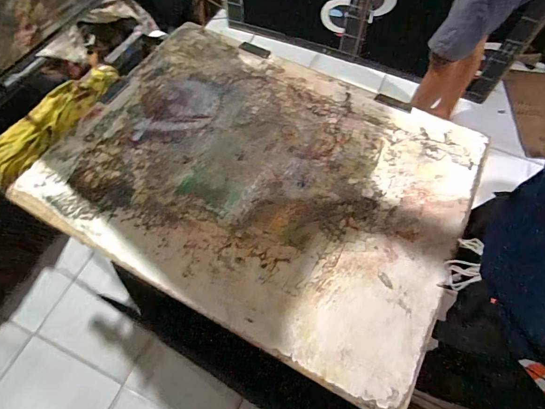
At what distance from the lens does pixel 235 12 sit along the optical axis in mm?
1922

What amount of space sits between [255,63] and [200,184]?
14.19 inches

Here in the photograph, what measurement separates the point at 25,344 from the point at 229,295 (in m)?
1.158

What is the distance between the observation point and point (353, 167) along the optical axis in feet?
2.199

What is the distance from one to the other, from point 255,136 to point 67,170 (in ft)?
1.257

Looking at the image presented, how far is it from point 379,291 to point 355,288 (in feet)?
0.131

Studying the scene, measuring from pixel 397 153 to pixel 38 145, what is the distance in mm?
769

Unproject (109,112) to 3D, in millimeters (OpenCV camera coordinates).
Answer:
(-359, -201, 734)

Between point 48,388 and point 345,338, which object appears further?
point 48,388

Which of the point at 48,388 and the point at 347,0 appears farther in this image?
the point at 347,0

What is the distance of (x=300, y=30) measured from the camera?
1879 mm

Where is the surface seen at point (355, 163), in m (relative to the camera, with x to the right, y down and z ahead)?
(0.171, -0.084, 0.676)

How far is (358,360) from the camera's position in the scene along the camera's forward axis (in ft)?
1.627

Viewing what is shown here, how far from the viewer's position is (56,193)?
0.642 m

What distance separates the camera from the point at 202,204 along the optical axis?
24.72 inches

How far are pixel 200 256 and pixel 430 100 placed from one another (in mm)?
1510

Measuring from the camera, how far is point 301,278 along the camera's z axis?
56.2 centimetres

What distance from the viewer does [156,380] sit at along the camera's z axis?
116.1 centimetres

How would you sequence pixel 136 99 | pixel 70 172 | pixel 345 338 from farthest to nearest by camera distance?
1. pixel 136 99
2. pixel 70 172
3. pixel 345 338

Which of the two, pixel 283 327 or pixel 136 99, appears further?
pixel 136 99

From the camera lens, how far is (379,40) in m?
1.755

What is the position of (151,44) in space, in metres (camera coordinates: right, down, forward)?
(-0.312, -0.411, 0.864)

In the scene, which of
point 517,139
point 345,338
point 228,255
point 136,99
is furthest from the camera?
point 517,139
